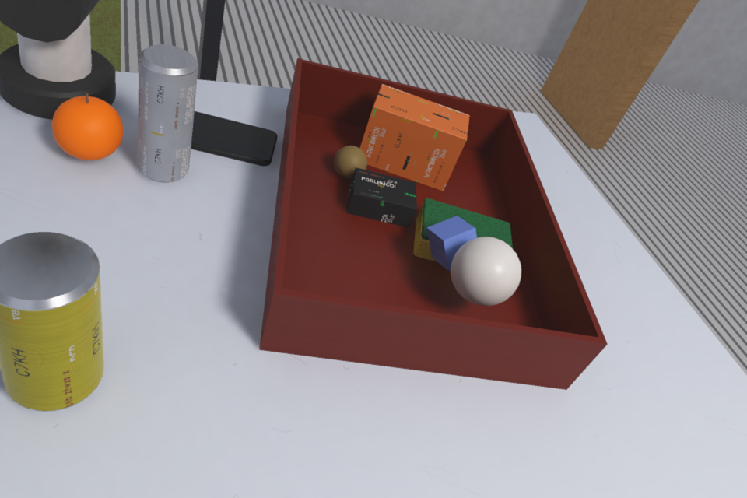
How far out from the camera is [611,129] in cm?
272.2

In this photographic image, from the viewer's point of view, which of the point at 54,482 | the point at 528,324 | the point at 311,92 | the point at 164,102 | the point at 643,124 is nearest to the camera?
the point at 54,482

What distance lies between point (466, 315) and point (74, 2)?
49.3 cm

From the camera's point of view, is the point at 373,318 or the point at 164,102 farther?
the point at 164,102

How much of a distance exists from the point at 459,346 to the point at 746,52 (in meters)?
3.96

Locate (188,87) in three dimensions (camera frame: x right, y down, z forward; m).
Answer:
(-0.176, -0.153, 0.563)

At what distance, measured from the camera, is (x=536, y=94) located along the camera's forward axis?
3046mm

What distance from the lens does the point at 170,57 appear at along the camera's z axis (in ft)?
1.83

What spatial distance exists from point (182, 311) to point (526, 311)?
0.35 meters

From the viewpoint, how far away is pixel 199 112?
725 millimetres

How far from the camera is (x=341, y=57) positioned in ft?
8.94

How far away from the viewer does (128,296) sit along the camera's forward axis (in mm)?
515

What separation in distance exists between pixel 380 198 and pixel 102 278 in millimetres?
295

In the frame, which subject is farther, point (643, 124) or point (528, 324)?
point (643, 124)

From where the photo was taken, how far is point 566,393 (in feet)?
1.90

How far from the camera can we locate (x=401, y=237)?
0.67 metres

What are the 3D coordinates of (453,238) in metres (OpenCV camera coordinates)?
(0.079, -0.010, 0.584)
